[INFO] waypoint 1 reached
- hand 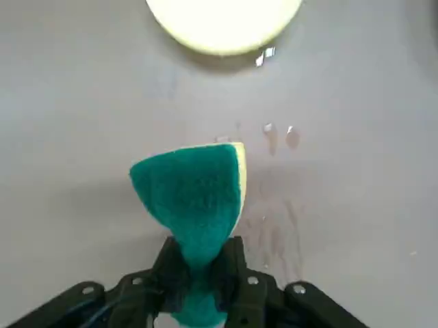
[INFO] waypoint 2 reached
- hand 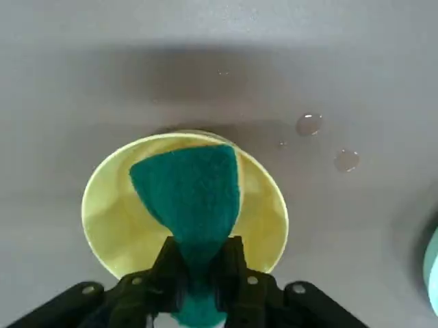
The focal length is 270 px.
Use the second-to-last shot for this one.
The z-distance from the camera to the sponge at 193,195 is 4.7 inches.
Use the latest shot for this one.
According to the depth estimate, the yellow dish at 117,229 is 6.9 inches from the camera.
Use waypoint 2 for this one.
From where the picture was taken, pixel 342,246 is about 8.4 inches away.
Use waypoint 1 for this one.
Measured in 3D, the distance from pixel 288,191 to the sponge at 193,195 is 6.2 inches.
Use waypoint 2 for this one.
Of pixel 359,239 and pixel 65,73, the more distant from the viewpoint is pixel 359,239.
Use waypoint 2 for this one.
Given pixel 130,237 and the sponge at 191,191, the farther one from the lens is pixel 130,237.
